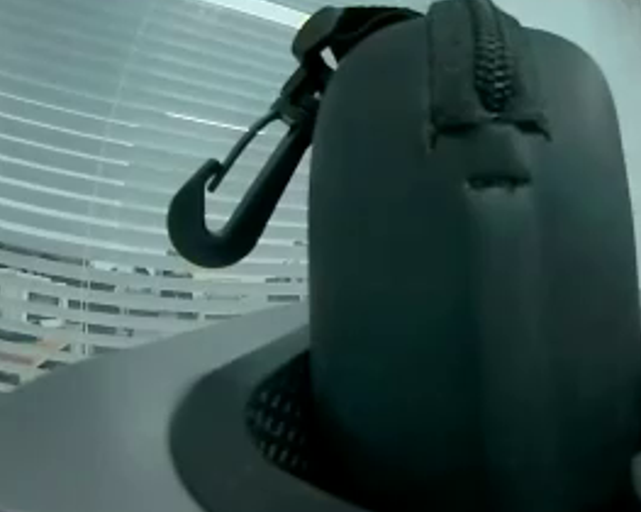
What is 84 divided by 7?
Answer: 12
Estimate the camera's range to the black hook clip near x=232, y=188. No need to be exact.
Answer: 478 mm
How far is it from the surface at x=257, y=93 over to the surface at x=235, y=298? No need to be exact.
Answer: 256 mm
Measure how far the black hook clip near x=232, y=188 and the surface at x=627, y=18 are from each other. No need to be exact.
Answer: 1550 mm
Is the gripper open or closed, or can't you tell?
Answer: Can't tell from this view
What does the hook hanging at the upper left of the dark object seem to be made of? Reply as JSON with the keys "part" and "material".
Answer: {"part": "hook", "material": "plastic"}
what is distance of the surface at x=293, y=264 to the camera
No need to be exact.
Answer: 506 mm
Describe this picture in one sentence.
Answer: A dark zippered case with a black clip hanging from its top fills the right side of the view, with a grey surface and a window covered by blinds behind it.
